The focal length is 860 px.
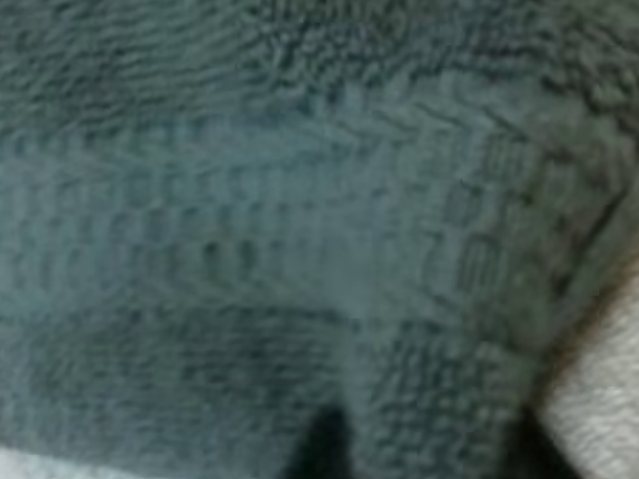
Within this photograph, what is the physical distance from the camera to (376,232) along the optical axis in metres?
0.115

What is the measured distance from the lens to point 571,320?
0.367 feet

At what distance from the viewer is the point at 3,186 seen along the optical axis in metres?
0.149

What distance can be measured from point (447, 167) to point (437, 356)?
0.079 feet

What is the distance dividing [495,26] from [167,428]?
0.262ft

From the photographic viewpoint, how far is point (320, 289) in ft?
0.403

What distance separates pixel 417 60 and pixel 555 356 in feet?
0.142

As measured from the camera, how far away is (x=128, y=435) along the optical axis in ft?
0.471

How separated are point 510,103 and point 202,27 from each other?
50mm

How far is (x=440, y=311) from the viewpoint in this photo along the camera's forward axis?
0.105 metres

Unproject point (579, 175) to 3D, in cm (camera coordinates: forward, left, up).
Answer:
(10.5, -3.2, 0.8)

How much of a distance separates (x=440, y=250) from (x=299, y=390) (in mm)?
35

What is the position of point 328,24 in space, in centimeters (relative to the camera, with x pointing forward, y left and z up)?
(12.2, -0.1, 3.0)

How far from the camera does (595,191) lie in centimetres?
10.6

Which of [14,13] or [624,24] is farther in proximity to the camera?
[14,13]

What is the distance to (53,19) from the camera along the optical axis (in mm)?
146

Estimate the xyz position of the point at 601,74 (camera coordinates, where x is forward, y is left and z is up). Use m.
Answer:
(0.103, -0.034, 0.020)

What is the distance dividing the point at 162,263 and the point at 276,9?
4.1 centimetres

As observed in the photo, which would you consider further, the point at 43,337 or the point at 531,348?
the point at 43,337

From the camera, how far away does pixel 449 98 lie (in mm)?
110
